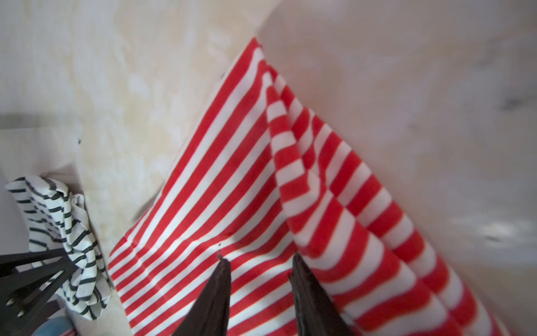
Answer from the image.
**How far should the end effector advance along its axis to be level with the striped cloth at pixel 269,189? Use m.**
0.021 meters

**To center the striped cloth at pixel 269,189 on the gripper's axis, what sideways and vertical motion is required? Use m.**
right 0.005 meters, up 0.030 meters

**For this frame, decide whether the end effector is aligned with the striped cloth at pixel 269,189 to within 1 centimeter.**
no

